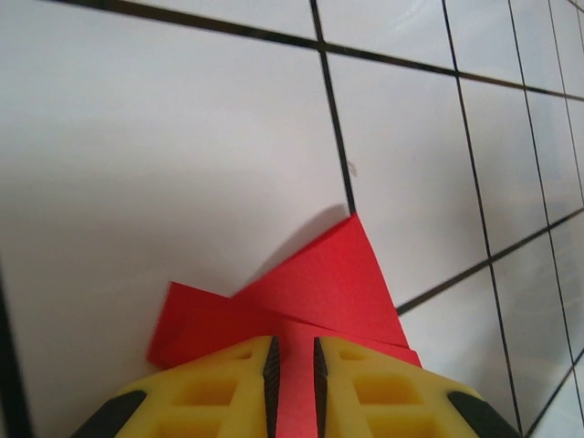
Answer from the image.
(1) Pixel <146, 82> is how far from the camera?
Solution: ~8.7 cm
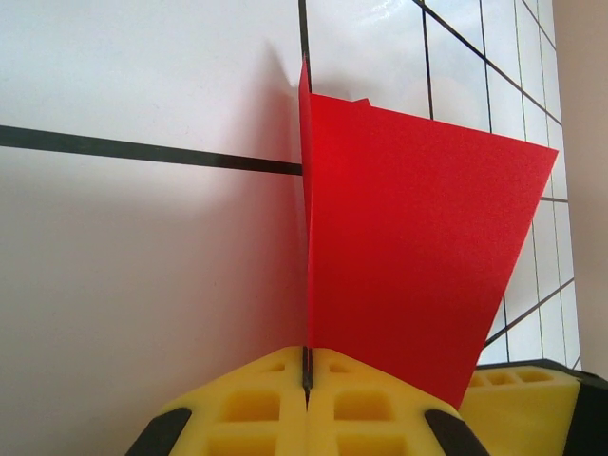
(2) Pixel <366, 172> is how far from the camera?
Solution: ~11.2 cm
